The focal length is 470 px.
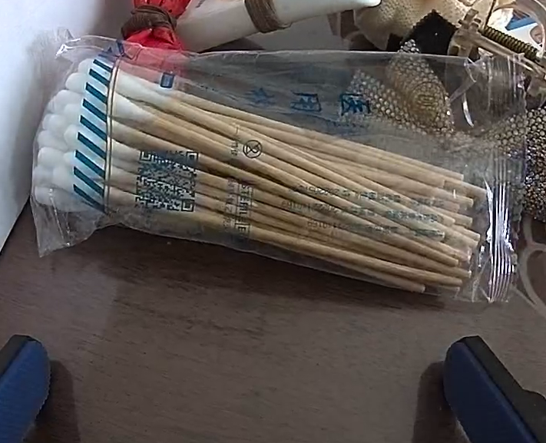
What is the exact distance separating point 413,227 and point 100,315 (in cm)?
8.6

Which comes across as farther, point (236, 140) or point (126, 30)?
point (126, 30)

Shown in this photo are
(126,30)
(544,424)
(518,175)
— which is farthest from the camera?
(126,30)

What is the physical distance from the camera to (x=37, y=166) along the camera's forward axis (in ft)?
0.383

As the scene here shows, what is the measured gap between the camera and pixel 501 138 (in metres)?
0.127

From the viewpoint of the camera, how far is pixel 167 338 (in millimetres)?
119

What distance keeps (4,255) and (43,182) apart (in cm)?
3.3

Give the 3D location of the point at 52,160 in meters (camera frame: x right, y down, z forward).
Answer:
(-0.058, -0.016, 0.114)

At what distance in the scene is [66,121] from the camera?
0.369ft

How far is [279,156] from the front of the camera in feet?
0.377

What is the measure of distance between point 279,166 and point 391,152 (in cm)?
3.2

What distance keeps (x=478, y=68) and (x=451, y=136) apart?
22 mm

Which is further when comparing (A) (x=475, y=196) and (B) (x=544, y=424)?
(A) (x=475, y=196)

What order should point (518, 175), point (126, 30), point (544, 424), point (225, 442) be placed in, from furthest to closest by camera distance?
point (126, 30) → point (518, 175) → point (225, 442) → point (544, 424)

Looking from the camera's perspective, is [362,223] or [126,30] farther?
[126,30]

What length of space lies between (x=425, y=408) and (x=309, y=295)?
4.4 cm

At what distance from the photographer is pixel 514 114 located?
0.411ft

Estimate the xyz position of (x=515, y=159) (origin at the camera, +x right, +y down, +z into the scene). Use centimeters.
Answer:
(7.2, -1.8, 12.6)

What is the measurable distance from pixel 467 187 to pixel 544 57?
0.051 meters

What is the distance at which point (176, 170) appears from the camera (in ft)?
0.366

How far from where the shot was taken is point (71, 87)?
4.48 inches

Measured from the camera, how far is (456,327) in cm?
12.4

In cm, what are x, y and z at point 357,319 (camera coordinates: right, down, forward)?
(2.3, 2.6, 12.4)
